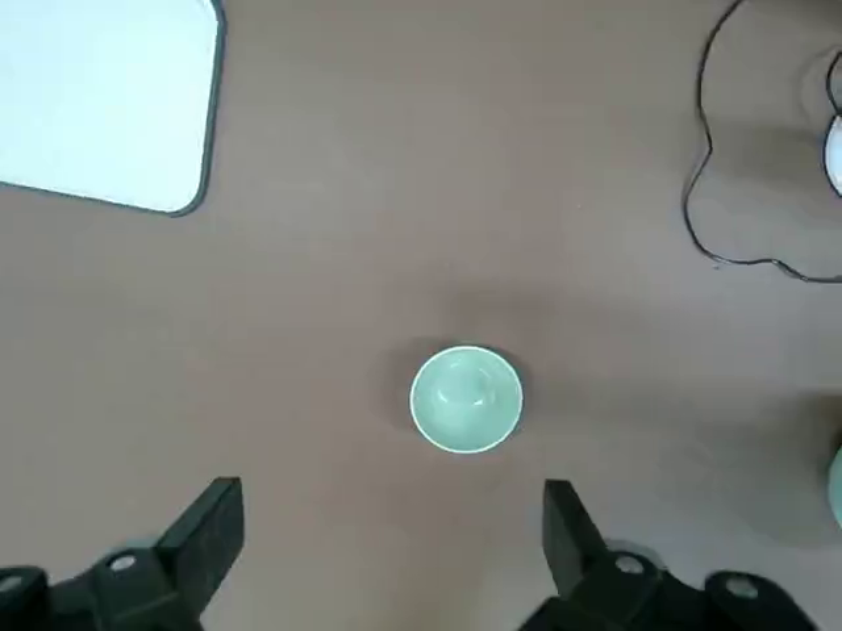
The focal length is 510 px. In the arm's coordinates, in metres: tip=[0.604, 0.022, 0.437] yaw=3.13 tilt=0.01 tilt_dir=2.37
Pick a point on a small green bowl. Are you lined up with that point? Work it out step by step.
Small green bowl: pixel (466, 395)
Going straight down, the gripper lands at: (420, 317)
Error right in the picture ≈ 0.052 m
Error up in the picture ≈ -0.088 m
Picture right, in the arm's axes = (cos(yaw), sin(yaw)) = (cos(3.13), sin(3.13)) = (-1.000, 0.012)
Picture up, in the arm's axes = (-sin(yaw), cos(yaw)) = (-0.012, -1.000)
Move = error right · picture right + error up · picture up = 0.052 · (-1.000, 0.012) + (-0.088) · (-0.012, -1.000) = (-0.051, 0.089) m
Target = tip + move = (0.604, 0.022) + (-0.051, 0.089) = (0.553, 0.111) m
Length of the move = √((-0.051)² + 0.089²) = 0.103 m
Lined up (within 0.02 m)? 0.103 ≥ 0.02, so no
